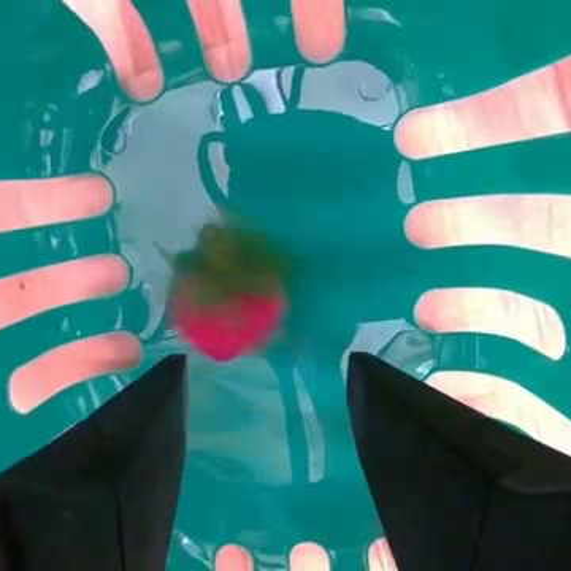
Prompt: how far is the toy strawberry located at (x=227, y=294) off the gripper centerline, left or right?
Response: left by 10 millimetres

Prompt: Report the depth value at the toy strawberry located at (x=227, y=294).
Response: 166 millimetres

